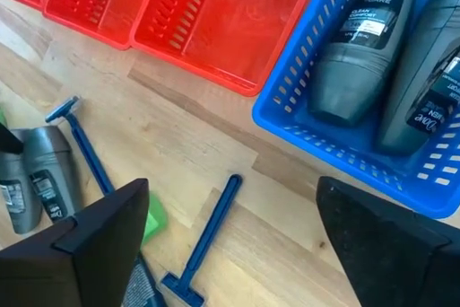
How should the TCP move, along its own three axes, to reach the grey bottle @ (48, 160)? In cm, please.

left by 16.7 cm, down by 5.7 cm, forward by 15.9 cm

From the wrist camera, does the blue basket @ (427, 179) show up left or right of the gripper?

right

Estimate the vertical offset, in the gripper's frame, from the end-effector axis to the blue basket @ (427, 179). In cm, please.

down by 2.3 cm

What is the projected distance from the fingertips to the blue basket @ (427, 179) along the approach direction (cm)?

approx. 5.5 cm

